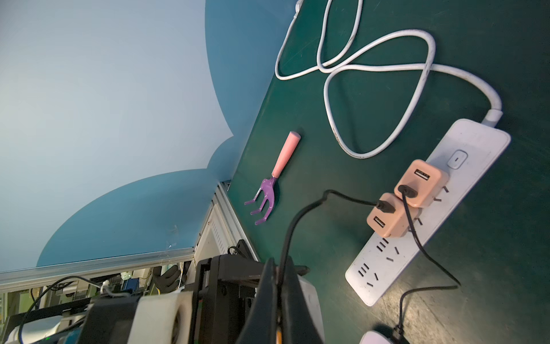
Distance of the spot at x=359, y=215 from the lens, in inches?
11
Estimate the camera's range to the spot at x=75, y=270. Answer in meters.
0.54
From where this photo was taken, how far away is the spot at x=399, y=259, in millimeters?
223
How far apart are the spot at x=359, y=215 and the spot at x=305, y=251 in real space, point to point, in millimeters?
121
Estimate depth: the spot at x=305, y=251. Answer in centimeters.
35
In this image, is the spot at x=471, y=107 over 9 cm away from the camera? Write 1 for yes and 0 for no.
1
